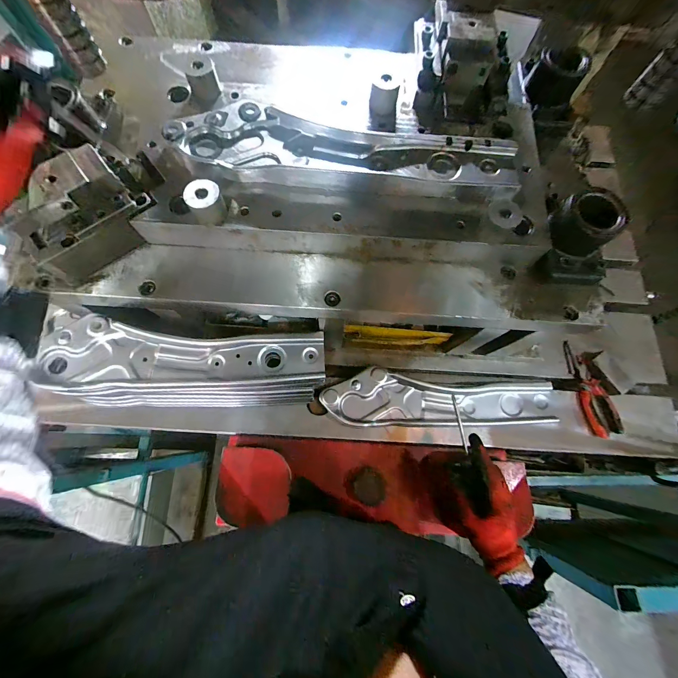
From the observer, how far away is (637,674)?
840 mm

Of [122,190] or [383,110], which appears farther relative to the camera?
[383,110]

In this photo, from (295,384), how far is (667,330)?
0.92 metres

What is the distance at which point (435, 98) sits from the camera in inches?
17.80

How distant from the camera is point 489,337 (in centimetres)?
51.7

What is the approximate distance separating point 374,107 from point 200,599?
738mm

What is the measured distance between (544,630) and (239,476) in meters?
0.44

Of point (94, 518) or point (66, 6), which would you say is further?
point (94, 518)

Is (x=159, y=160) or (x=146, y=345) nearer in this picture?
(x=159, y=160)

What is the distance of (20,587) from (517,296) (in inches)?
23.85

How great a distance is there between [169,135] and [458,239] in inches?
15.38

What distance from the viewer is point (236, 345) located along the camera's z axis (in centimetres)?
49.2

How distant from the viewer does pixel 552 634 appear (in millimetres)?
339

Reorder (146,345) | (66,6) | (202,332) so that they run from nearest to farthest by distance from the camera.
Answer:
(66,6) < (146,345) < (202,332)

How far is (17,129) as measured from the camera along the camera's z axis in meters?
0.24

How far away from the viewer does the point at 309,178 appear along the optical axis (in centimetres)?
40.1

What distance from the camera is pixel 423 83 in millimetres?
441

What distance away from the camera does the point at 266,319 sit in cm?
57.2

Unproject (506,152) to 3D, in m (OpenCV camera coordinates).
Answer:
(0.220, -0.244, 0.408)

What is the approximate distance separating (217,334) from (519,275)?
0.49 meters

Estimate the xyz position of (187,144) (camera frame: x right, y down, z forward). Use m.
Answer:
(-0.192, -0.247, 0.396)

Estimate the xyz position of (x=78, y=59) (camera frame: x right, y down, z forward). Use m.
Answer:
(-0.195, -0.208, 0.233)

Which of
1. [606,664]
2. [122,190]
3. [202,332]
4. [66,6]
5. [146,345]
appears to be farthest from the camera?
[606,664]
